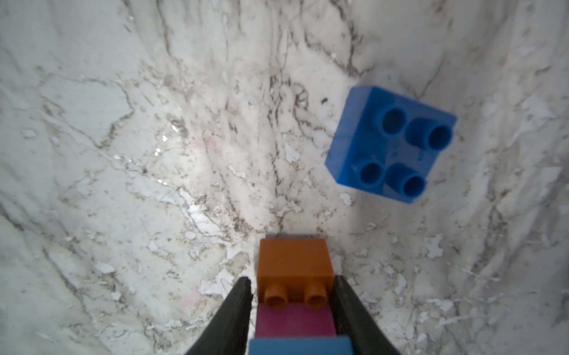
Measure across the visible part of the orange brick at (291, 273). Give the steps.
True span ≈ 3.1 cm
Endpoints: (257, 273), (333, 273)
Span in the image = 333 - 257 = 76 px
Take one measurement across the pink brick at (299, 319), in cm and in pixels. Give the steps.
True span ≈ 3.0 cm
Endpoints: (256, 320), (333, 319)
Span in the image = sqrt((333 - 256)^2 + (320 - 319)^2) = 77 px
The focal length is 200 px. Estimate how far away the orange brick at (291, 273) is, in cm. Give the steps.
Distance from the camera = focal length * true span / span in the image = 200 * 3.1 / 76 = 8.2 cm
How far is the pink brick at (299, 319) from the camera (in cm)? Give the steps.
Distance from the camera = focal length * true span / span in the image = 200 * 3.0 / 77 = 7.8 cm
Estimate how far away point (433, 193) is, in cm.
9.5
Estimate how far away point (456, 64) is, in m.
0.076
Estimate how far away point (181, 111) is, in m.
0.077
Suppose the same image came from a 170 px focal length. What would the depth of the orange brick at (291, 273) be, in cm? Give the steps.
Distance from the camera = focal length * true span / span in the image = 170 * 3.1 / 76 = 6.9 cm
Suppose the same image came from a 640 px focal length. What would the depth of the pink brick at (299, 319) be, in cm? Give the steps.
Distance from the camera = focal length * true span / span in the image = 640 * 3.0 / 77 = 24.9 cm
